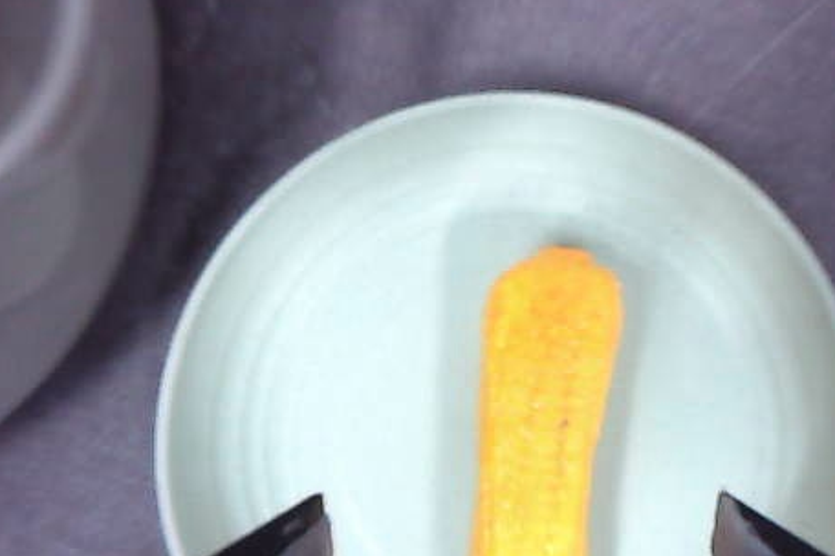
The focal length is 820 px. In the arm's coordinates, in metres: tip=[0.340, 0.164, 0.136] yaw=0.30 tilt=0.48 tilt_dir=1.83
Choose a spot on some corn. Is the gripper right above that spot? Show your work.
Corn: at (544, 470)
Spot straight below the gripper: (514, 488)
Error right in the picture ≈ 0.009 m
Error up in the picture ≈ 0.005 m
Picture right, in the arm's axes = (cos(yaw), sin(yaw)) = (cos(0.30), sin(0.30)) = (0.955, 0.296)
Picture up, in the arm's axes = (-sin(yaw), cos(yaw)) = (-0.296, 0.955)
Move = error right × picture right + error up × picture up = 0.009 × (0.955, 0.296) + 0.005 × (-0.296, 0.955) = (0.007, 0.007) m
New position = tip + move = (0.340, 0.164) + (0.007, 0.007) = (0.347, 0.171) m
Distance to move = √(0.007² + 0.007²) = 0.010 m
Lined up (within 0.02 m)? 0.010 < 0.02, so yes
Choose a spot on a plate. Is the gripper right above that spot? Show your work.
Plate: at (292, 361)
Spot straight below the gripper: (514, 488)
Error right in the picture ≈ -0.067 m
Error up in the picture ≈ 0.036 m
Picture right, in the arm's axes = (cos(yaw), sin(yaw)) = (cos(0.30), sin(0.30)) = (0.955, 0.296)
Picture up, in the arm's axes = (-sin(yaw), cos(yaw)) = (-0.296, 0.955)
Move = error right × picture right + error up × picture up = -0.067 × (0.955, 0.296) + 0.036 × (-0.296, 0.955) = (-0.075, 0.015) m
New position = tip + move = (0.340, 0.164) + (-0.075, 0.015) = (0.265, 0.179) m
Distance to move = √((-0.075)² + 0.015²) = 0.076 m
Lined up (within 0.02 m)? 0.076 ≥ 0.02, so no
